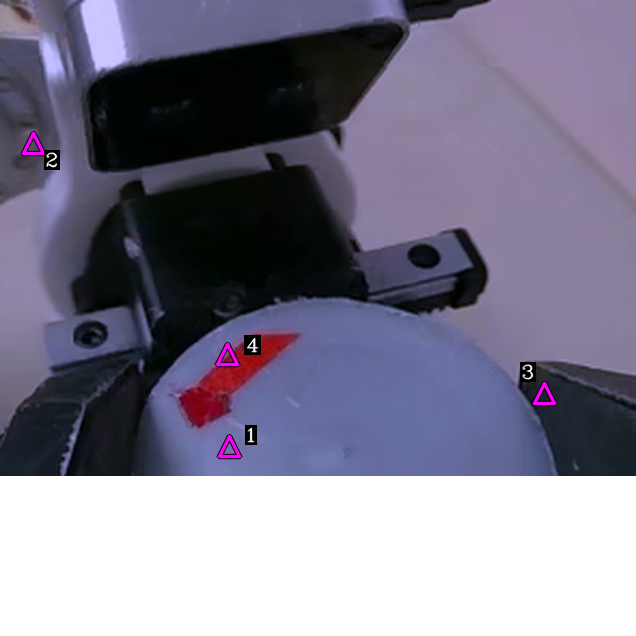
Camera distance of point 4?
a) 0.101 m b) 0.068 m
a
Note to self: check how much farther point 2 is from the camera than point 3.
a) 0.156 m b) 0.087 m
b
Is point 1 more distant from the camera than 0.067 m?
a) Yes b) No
a
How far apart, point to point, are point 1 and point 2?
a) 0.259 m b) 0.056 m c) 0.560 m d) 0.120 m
d
